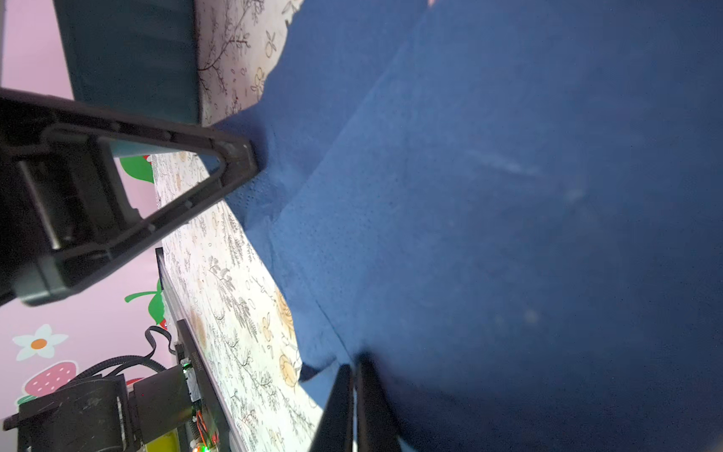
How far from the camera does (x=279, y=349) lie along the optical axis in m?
0.157

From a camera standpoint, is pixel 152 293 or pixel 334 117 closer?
pixel 334 117

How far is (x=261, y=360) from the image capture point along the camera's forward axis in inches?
7.20

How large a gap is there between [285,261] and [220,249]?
126mm

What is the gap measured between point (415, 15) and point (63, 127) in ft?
0.374

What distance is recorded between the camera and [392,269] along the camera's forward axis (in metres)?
0.076

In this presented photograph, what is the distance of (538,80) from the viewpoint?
47 millimetres

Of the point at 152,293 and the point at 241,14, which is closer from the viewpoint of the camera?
the point at 241,14

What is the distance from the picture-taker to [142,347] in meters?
0.593

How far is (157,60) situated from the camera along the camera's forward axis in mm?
169

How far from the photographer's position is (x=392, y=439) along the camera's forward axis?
65 mm

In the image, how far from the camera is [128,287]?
0.548 metres

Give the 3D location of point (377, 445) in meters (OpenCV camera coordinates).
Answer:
(0.003, 0.045, 0.063)

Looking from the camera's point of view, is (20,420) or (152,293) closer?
(20,420)

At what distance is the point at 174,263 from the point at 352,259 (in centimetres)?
42.9

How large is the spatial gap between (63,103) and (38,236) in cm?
4.1

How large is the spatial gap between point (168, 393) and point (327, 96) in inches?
15.26

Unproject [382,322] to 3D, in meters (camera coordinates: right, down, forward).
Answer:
(0.006, 0.026, 0.083)

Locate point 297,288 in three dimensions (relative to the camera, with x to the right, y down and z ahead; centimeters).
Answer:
(-2.6, 2.4, 11.6)

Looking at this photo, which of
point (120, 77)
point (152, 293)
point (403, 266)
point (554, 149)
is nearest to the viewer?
point (554, 149)

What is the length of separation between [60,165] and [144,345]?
2.181 ft

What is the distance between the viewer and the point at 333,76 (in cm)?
7.9

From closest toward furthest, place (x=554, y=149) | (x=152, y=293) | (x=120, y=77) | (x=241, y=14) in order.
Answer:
(x=554, y=149) < (x=241, y=14) < (x=120, y=77) < (x=152, y=293)
